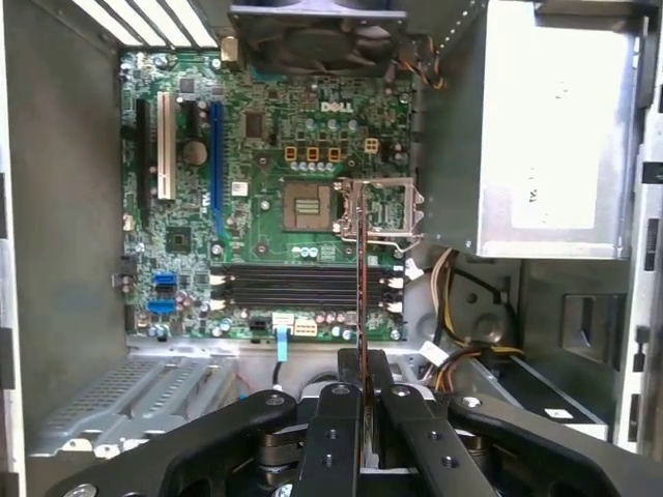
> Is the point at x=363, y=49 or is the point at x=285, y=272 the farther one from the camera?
the point at x=285, y=272
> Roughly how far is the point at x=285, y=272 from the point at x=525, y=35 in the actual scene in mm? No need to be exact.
239 mm
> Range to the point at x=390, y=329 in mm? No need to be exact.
364 mm
